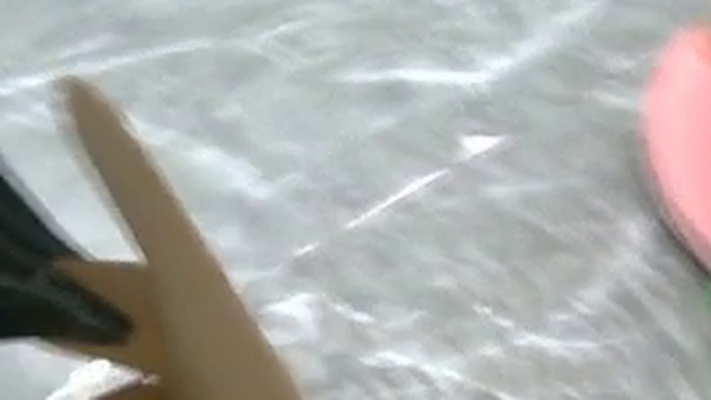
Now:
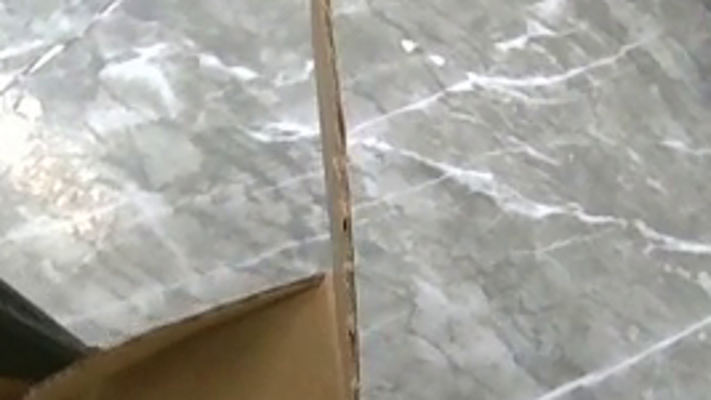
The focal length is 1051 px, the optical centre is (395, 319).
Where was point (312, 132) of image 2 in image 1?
[408, 361]
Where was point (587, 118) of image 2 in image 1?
[616, 374]
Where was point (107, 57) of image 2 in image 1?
[269, 298]
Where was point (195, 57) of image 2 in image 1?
[329, 304]
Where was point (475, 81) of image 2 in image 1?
[531, 339]
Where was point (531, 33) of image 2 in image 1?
[576, 311]
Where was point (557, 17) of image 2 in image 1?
[597, 301]
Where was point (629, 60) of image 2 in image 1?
[655, 337]
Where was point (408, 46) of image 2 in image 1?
[485, 311]
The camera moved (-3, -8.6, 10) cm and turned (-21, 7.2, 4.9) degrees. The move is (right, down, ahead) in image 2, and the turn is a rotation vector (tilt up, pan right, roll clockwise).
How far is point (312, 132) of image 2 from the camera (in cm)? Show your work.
Same point in image 1: (408, 361)
Lens distortion: small
Without the rotation = (408, 361) rotated by (21, -7.2, -4.9) degrees = (257, -33)
Parallax in y = -33 − 132 = -165 px
Pixels from centre = -33 − 319 = -352 px
Depth = (focal length × move down − pixels from centre × move ahead) ÷ parallax = (1051 × (-8.6) − (-352) × 10) ÷ (-165) = (-9038.6 − (-3520)) ÷ (-165) = -5518.6 ÷ (-165) = 33.4 cm
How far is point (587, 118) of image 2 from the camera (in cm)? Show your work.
Same point in image 1: (616, 374)
Lens distortion: small
Without the rotation = (616, 374) rotated by (21, -7.2, -4.9) degrees = (475, -34)
Parallax in y = -34 − 118 = -152 px
Pixels from centre = -34 − 319 = -353 px
Depth = (focal length × move down − pixels from centre × move ahead) ÷ parallax = (1051 × (-8.6) − (-353) × 10) ÷ (-152) = (-9038.6 − (-3530)) ÷ (-152) = -5508.6 ÷ (-152) = 36.2 cm
